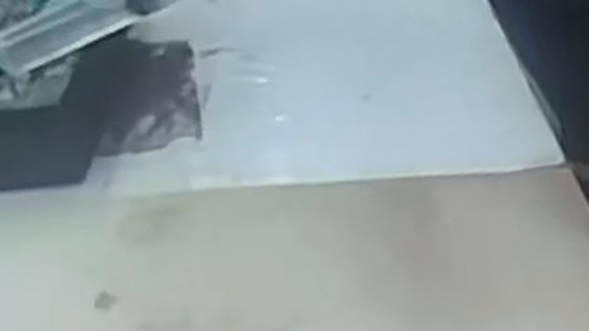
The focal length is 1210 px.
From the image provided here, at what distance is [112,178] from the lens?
424 millimetres

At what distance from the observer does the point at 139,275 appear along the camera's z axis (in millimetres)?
378

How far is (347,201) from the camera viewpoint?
401 mm

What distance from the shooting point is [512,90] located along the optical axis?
453 mm

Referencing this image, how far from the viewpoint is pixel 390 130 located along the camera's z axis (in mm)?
435

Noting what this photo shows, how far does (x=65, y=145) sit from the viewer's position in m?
0.416

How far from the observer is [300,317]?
351 mm

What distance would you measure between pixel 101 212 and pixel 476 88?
0.151 m

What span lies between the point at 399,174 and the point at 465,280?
0.059 m

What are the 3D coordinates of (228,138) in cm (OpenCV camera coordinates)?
(-2.4, -1.0, 43.4)

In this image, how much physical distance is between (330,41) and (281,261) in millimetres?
140

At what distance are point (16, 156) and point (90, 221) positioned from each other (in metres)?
0.037

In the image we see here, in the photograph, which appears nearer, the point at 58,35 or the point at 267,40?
the point at 58,35

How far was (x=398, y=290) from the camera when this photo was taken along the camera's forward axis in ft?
1.179

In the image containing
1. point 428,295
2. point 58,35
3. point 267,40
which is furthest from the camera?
point 267,40

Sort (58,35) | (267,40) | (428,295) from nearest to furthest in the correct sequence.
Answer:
(428,295) < (58,35) < (267,40)

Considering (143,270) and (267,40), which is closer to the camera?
(143,270)

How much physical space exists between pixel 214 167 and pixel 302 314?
3.44 inches

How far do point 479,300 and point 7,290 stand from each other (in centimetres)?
14.4

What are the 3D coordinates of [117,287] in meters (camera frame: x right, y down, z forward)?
(-0.055, 0.038, 0.373)

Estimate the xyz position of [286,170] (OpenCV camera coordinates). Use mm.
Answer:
(-3, 2, 416)

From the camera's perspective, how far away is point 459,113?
44.6 cm
